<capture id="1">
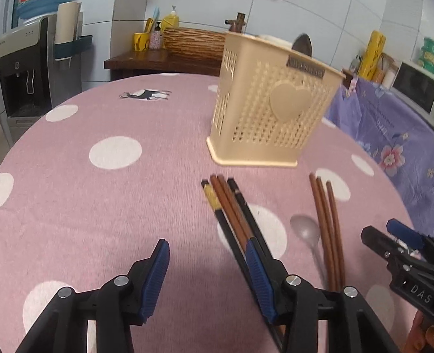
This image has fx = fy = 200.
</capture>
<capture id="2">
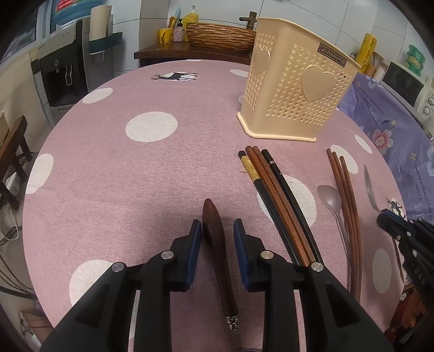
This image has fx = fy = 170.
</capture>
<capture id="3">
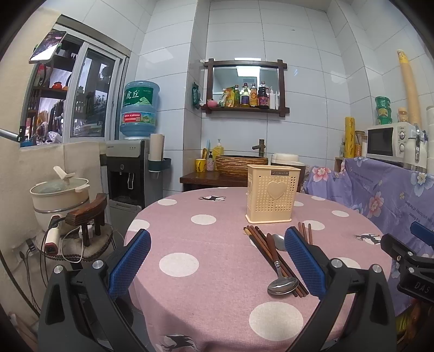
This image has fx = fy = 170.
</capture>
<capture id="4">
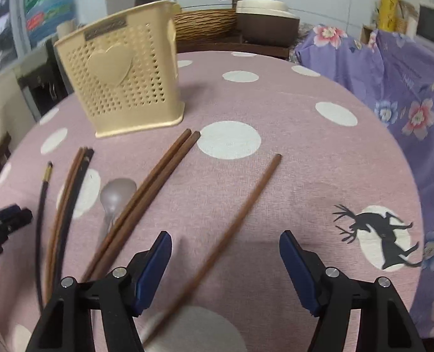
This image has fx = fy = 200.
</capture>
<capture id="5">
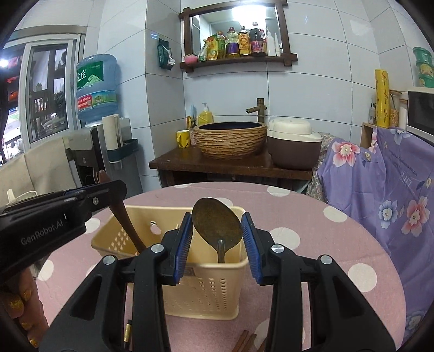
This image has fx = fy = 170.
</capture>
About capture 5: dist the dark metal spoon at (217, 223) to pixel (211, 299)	9.1 cm
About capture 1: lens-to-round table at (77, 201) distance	16.3 cm
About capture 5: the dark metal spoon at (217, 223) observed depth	11.7 cm
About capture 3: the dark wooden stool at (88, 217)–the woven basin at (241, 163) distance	87.4 cm
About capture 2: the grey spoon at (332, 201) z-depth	16.7 cm
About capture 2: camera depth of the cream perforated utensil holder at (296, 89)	15.4 cm
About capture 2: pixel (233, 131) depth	21.2 cm
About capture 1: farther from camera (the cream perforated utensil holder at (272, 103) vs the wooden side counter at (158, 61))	the wooden side counter
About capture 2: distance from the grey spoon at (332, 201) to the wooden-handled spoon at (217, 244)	15.2 cm
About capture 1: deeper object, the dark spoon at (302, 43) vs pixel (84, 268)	the dark spoon at (302, 43)
